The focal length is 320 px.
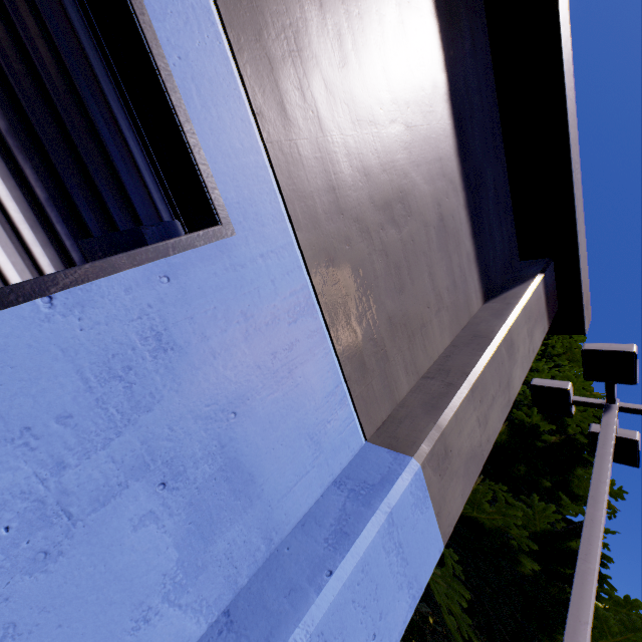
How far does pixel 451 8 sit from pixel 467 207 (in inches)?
94.7

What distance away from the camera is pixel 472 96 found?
14.5ft

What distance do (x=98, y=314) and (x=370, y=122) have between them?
2651mm

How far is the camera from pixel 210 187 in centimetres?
182

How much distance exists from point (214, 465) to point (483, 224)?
4668 mm

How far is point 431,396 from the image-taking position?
307 cm

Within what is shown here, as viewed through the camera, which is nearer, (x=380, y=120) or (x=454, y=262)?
(x=380, y=120)

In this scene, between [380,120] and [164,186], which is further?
[164,186]

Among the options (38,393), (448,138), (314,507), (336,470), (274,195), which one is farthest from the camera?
(448,138)

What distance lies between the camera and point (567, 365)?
9805 mm

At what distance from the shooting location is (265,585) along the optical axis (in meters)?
1.92

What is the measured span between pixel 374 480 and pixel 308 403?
0.76 metres

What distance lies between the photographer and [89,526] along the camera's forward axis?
4.70 feet

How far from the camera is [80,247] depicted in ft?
5.53

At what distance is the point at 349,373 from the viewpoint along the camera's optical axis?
264 centimetres

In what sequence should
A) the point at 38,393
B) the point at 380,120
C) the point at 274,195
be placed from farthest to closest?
the point at 380,120 → the point at 274,195 → the point at 38,393

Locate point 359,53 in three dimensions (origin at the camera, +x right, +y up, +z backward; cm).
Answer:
(33, 229, -275)

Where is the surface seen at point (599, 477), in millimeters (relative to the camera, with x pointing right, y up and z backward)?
(4004, -2258, -4617)

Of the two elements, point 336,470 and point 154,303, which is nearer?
point 154,303

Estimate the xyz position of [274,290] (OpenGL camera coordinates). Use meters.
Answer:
(-0.31, 0.20, -2.13)

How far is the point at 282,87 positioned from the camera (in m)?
2.18

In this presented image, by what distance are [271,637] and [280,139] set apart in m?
2.91

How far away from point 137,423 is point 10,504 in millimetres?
497
